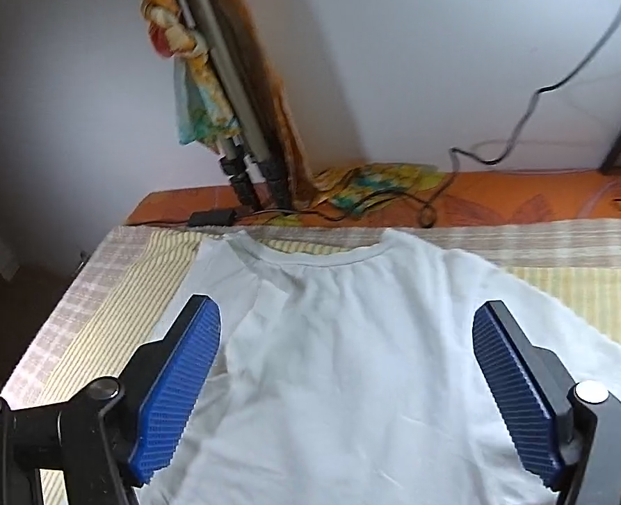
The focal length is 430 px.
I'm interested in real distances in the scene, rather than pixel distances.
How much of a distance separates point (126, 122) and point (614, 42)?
1.998 feet

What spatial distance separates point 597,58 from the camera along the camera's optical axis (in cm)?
26.9

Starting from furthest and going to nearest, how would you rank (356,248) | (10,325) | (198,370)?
(10,325), (356,248), (198,370)

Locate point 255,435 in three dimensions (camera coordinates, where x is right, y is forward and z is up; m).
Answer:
(-0.042, 0.298, -0.137)

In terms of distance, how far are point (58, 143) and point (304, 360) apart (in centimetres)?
64.6

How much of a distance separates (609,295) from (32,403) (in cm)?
58.8

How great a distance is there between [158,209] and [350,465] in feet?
1.600

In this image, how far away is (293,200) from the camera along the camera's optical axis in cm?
47.0

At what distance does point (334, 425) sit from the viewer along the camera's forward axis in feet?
0.928

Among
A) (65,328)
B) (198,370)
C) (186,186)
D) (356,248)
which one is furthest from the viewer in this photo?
(186,186)

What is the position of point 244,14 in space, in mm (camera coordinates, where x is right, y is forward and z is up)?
(-62, 337, 210)

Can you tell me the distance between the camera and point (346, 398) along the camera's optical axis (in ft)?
0.969

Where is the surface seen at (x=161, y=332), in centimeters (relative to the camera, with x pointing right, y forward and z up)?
(-14.9, 40.9, -8.4)

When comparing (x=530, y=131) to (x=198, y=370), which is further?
(x=530, y=131)

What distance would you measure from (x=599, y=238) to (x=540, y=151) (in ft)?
0.370

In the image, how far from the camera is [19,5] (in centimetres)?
45.6

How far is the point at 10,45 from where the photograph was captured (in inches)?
20.89

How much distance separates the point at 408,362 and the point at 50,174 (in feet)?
2.700

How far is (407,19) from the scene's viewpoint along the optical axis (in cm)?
32.1

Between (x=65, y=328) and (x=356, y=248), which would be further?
(x=65, y=328)

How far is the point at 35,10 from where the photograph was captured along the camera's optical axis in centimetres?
45.5

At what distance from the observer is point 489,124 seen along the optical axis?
367 mm

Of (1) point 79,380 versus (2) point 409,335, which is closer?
(2) point 409,335
